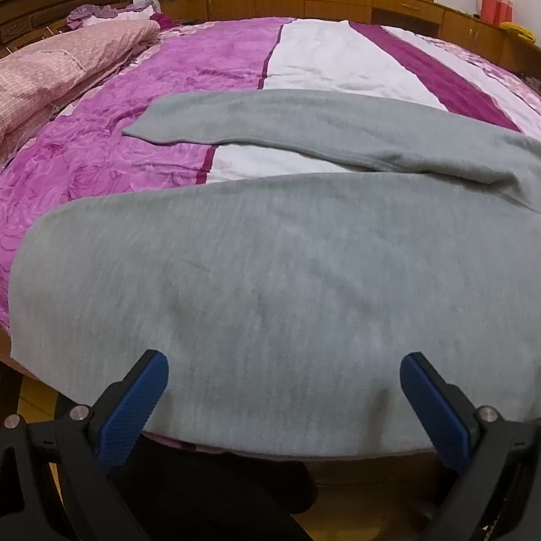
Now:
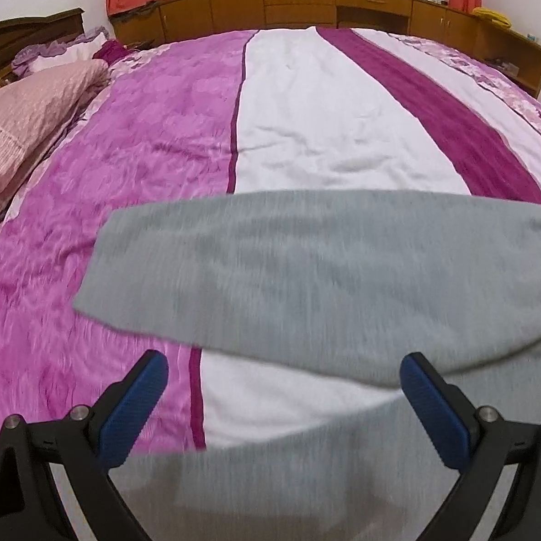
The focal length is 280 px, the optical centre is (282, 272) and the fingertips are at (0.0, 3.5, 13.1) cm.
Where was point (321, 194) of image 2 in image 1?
[327, 92]
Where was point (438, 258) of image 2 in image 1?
[414, 131]
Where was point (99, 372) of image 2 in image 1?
[133, 157]
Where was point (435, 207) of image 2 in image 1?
[416, 110]
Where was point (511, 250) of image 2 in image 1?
[482, 144]
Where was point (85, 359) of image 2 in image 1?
[123, 154]
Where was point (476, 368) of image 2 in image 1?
[446, 178]
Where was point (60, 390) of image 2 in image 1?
[91, 174]
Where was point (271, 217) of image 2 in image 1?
[287, 96]
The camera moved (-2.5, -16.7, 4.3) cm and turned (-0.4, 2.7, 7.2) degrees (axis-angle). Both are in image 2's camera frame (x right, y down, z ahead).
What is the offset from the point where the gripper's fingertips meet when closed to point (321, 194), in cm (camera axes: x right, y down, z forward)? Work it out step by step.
Match in image 1: (327, 92)
Lens distortion: too large to triangulate
Depth by eye ~ 27.5 cm
Right of the camera ~ 4.1 cm
Down from the camera ~ -7.9 cm
From the fingertips = (right, down, depth) - fingertips = (4.1, -7.9, 27.5) - (0.0, 3.5, 13.1) = (4.1, -11.4, 14.4) cm
Between the fingers? no
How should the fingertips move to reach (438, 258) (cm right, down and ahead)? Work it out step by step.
Match in image 1: (414, 131)
Lens distortion: too large to triangulate
Depth by eye ~ 22.3 cm
Right of the camera ~ 14.0 cm
Down from the camera ~ -1.2 cm
From the fingertips = (right, down, depth) - fingertips = (14.0, -1.2, 22.3) - (0.0, 3.5, 13.1) = (14.0, -4.7, 9.2) cm
Between the fingers? no
